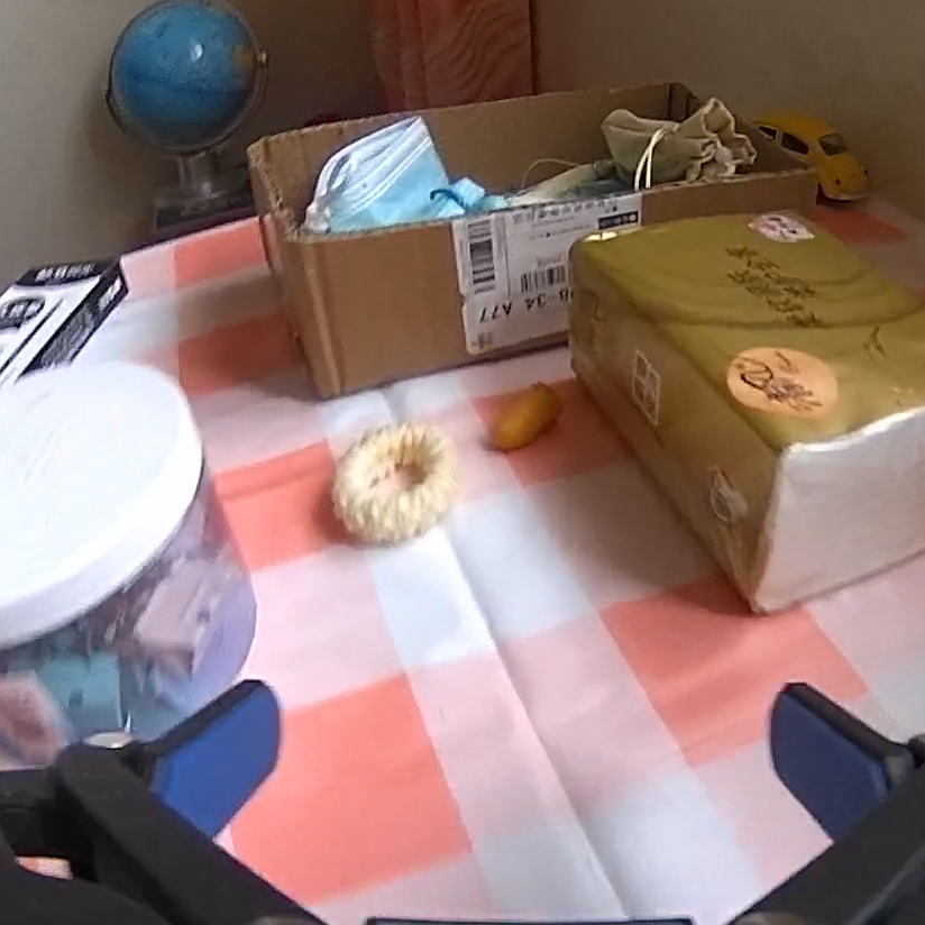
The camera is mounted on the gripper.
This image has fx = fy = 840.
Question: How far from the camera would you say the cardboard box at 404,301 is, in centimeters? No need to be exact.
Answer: Its depth is about 30 centimeters.

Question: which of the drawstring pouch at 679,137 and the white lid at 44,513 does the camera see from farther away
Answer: The drawstring pouch is the farther one.

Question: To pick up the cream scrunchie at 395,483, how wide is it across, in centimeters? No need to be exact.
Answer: About 4 centimeters.

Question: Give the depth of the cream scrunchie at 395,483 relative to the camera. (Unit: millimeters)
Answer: Somewhere near 272 millimeters.

